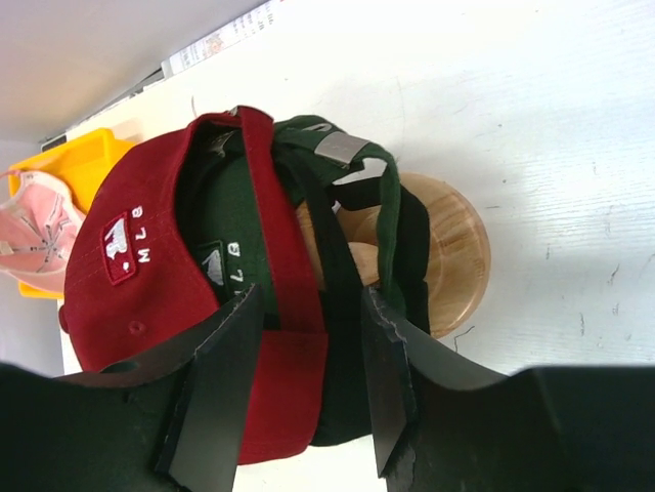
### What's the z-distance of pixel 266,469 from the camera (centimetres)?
Approx. 50.1 cm

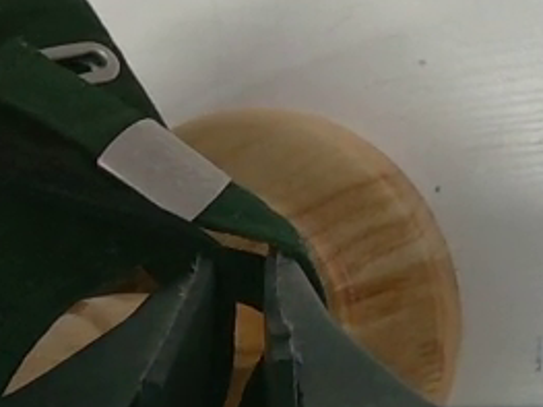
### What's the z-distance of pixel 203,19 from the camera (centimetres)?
Approx. 32.9 cm

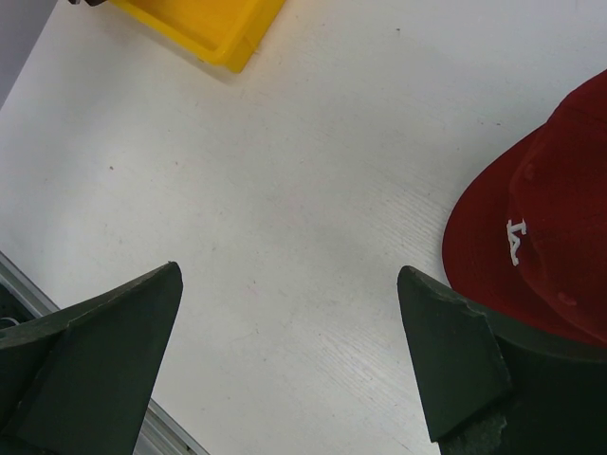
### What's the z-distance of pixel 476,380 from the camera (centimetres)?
Approx. 8.4 cm

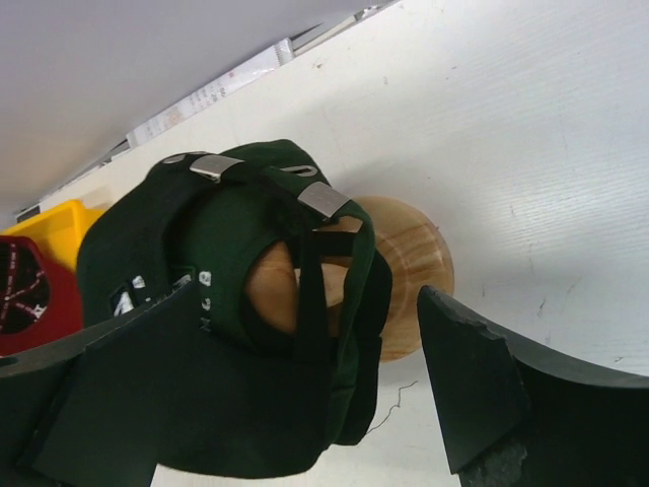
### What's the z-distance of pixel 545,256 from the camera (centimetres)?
Approx. 30.7 cm

